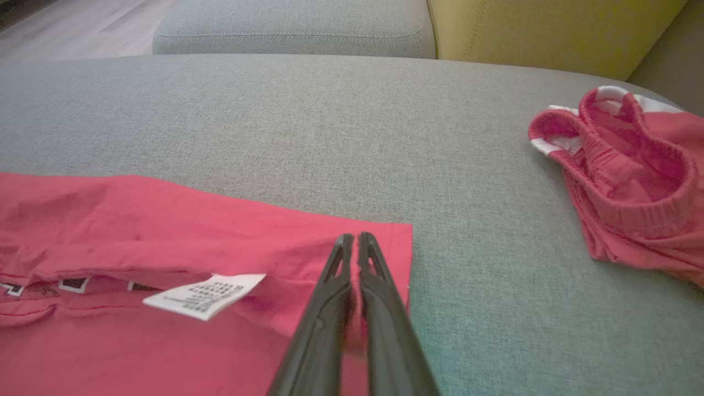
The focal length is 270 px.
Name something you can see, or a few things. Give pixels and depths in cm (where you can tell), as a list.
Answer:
- label (204, 294)
- garment (165, 220): 16.6 cm

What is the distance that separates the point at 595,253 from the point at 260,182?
230mm

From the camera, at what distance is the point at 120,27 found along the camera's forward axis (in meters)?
1.368

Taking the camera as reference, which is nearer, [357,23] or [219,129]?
[219,129]

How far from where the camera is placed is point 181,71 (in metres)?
0.309

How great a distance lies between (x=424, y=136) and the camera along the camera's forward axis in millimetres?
228

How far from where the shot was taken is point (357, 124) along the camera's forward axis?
0.237 meters

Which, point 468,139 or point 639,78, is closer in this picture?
point 468,139

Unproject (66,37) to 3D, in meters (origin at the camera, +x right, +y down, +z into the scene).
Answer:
(-1.535, -0.983, 1.345)

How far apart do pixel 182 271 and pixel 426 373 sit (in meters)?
0.129

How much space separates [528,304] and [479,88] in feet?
0.753

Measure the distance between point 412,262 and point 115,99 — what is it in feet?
1.109

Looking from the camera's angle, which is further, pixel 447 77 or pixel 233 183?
pixel 447 77

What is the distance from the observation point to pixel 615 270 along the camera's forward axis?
0.165 metres

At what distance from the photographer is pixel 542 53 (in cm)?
40.2

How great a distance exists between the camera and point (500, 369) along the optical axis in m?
0.139

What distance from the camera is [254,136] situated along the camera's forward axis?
22.7cm

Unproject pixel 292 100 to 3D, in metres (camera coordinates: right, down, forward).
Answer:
(-0.058, -0.115, 0.260)
